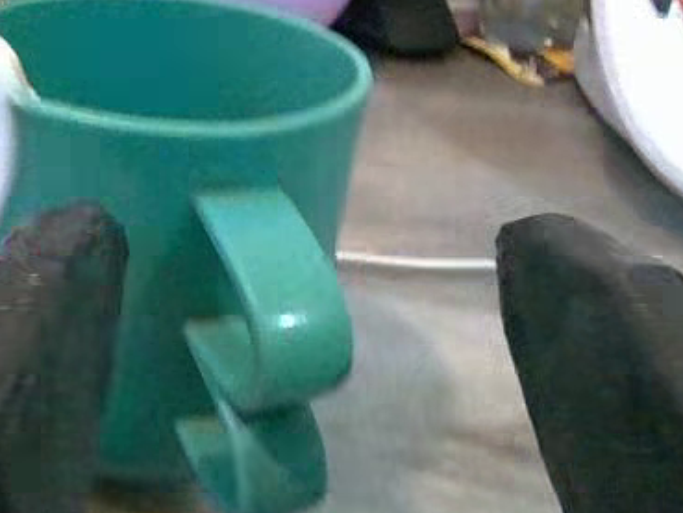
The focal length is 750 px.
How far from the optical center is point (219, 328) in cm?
12.8

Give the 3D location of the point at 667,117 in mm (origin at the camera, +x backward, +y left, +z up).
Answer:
(-303, -127, 55)

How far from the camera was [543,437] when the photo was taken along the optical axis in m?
0.092

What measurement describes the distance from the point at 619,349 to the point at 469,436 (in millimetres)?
129

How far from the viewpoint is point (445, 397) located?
207mm

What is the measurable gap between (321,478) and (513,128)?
0.310m

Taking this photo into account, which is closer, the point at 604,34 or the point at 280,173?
the point at 280,173

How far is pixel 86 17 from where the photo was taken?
6.68 inches

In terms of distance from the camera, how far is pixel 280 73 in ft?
0.590

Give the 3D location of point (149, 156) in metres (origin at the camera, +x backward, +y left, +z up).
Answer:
(-0.115, 0.030, 0.016)

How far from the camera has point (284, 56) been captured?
0.179 metres

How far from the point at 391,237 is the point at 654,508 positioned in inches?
8.42

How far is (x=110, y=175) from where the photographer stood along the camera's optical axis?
11.6 cm

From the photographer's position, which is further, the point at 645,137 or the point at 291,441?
the point at 645,137

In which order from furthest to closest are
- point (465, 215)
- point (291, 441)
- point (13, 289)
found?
1. point (465, 215)
2. point (291, 441)
3. point (13, 289)

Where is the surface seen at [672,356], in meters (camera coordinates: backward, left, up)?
(-0.068, -0.028, -0.008)

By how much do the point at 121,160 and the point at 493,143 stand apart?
28.7cm

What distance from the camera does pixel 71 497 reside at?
0.072 m

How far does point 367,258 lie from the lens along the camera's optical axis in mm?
263

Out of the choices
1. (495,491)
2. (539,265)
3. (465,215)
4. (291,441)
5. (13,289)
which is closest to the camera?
(13,289)

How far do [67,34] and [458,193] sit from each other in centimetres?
19.1

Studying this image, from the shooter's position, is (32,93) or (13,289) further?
(32,93)
